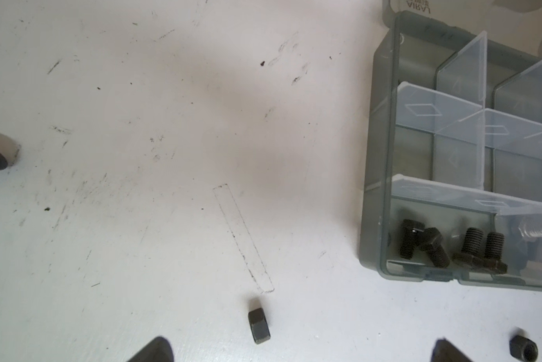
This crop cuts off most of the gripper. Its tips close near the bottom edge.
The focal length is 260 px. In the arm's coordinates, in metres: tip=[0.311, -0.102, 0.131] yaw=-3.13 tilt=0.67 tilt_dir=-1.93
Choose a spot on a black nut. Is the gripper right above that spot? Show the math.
Black nut: pixel (259, 326)
Going straight down, the gripper lands at: (260, 296)
Gap right in the picture ≈ -0.002 m
Gap up in the picture ≈ -0.017 m
Picture right, in the arm's axes = (cos(yaw), sin(yaw)) = (cos(-3.13), sin(-3.13)) = (-1.000, -0.012)
Picture up, in the arm's axes = (-sin(yaw), cos(yaw)) = (0.012, -1.000)
Move = gap right * picture right + gap up * picture up = -0.002 * (-1.000, -0.012) + (-0.017) * (0.012, -1.000) = (0.002, 0.017) m
Target = tip + move = (0.311, -0.102) + (0.002, 0.017) = (0.313, -0.085) m
Length of the move = sqrt(0.002^2 + 0.017^2) = 0.017 m
Lined up (within 0.02 m)? 0.017 < 0.02, so yes
